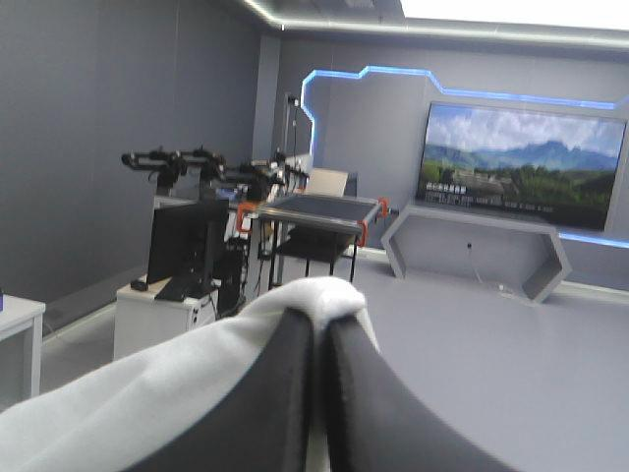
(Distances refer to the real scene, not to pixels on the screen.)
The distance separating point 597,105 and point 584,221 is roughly 1.23 m.
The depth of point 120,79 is 3.61 m.
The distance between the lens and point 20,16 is 2.69 m.
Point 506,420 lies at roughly 2.73 m from the camera.
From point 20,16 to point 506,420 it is 3.50 m.
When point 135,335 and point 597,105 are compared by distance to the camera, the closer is point 135,335.
